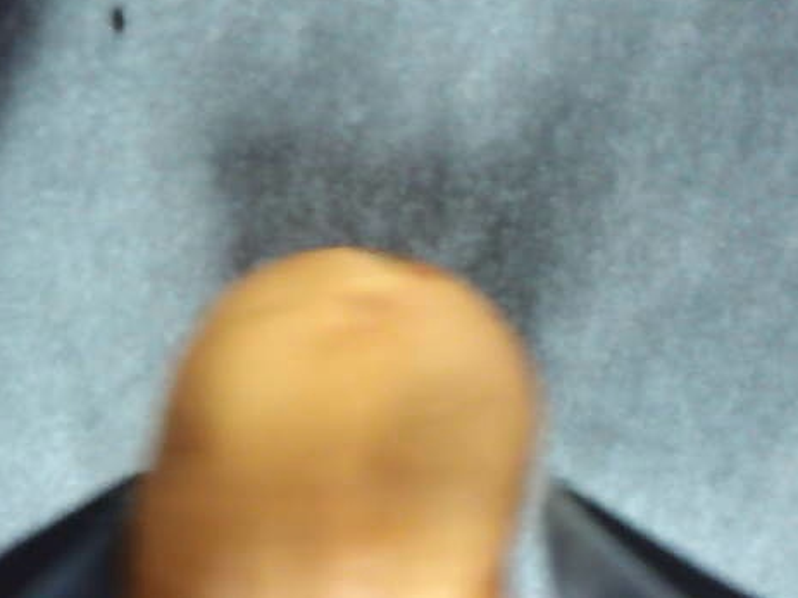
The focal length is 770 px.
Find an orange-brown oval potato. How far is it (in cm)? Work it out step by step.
Pixel: (330, 497)
Edges: (146, 481), (503, 555)
Apparent size = √((503 − 146)² + (555 − 481)²) = 365 px
Real size ≈ 5.0 cm
Distance = focal length × real size ÷ apparent size = 770 × 5.0 ÷ 365 = 10.5 cm
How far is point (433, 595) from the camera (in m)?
0.100
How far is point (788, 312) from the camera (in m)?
0.136
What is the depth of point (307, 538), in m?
0.098
